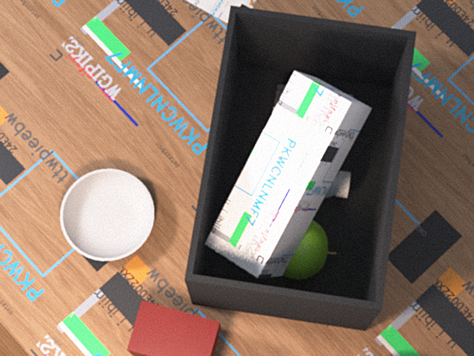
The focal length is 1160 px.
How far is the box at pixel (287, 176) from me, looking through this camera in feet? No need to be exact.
4

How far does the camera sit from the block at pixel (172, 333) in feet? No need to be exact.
4

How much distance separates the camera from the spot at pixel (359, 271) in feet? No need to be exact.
4

